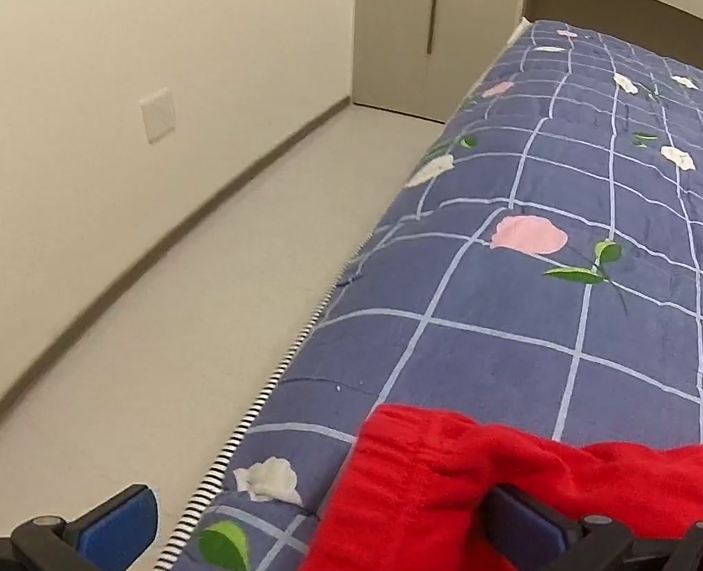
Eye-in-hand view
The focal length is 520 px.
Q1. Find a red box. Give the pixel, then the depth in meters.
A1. I can't see the red box here.

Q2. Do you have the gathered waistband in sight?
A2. yes

